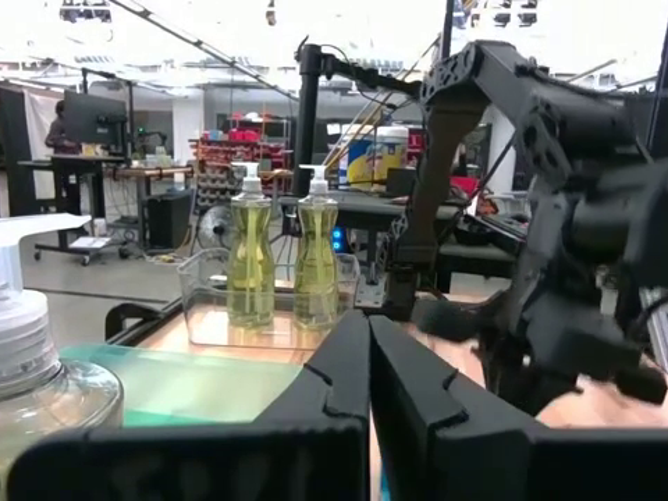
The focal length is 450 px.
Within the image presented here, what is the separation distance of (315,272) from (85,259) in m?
3.335

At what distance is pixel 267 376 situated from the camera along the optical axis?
44.6 centimetres

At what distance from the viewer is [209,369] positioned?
1.505 ft

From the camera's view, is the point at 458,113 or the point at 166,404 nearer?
the point at 166,404

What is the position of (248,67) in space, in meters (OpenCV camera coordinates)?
(-0.859, -1.837, 4.523)

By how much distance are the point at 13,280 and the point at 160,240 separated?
3898mm

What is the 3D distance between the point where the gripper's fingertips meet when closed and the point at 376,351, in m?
0.023

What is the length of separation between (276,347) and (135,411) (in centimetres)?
16.5

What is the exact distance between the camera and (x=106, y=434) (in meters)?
0.035

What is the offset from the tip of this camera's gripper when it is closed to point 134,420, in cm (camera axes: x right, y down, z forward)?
(-17.8, 12.4, 26.7)

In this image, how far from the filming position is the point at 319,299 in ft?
2.080

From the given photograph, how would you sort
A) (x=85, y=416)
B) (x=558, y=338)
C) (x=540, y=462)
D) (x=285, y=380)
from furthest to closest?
(x=285, y=380), (x=558, y=338), (x=85, y=416), (x=540, y=462)

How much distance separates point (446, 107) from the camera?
0.592 metres

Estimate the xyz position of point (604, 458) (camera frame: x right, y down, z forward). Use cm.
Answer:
(2.2, 1.7, 3.6)

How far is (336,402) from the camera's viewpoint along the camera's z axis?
64mm

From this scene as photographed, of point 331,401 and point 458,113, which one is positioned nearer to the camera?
point 331,401

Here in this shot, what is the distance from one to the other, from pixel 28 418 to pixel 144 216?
3908 millimetres

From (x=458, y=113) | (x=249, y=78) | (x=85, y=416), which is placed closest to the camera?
(x=85, y=416)

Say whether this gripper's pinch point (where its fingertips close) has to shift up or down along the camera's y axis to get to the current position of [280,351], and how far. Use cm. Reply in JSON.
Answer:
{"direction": "down", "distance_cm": 9.3}

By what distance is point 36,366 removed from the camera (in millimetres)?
132

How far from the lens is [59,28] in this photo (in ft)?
14.525

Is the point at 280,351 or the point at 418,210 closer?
the point at 280,351

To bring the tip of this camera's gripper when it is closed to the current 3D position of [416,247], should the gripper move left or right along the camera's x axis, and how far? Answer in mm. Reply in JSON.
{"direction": "right", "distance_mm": 122}

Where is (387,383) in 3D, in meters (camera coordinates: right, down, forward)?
(0.010, 0.025, 0.083)

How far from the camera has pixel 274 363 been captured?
0.467 meters

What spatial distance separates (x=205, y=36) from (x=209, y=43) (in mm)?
75

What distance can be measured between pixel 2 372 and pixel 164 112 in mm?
5088
